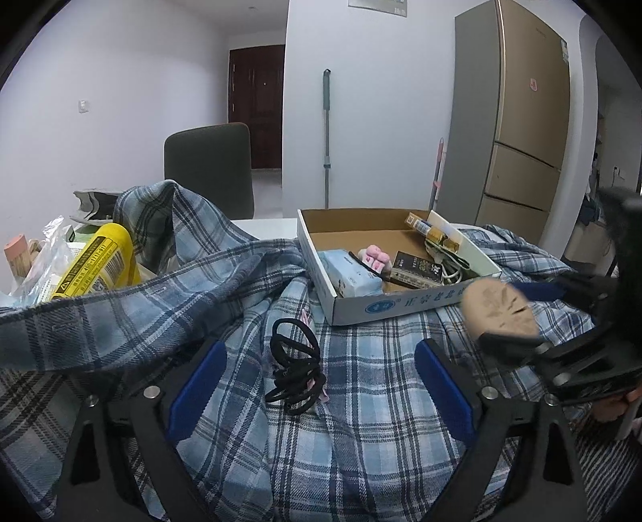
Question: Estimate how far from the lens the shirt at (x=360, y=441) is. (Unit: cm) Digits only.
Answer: 14.4

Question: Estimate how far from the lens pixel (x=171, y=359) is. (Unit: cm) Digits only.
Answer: 18.0

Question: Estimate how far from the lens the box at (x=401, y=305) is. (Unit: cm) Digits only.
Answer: 23.6

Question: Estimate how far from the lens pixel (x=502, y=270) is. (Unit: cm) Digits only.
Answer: 34.4

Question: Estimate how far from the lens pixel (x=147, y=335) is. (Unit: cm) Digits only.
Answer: 11.9

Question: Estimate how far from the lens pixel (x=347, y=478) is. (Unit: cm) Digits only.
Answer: 11.9

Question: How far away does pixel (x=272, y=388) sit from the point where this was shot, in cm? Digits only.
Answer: 17.6

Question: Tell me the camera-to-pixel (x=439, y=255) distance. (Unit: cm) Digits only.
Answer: 32.0

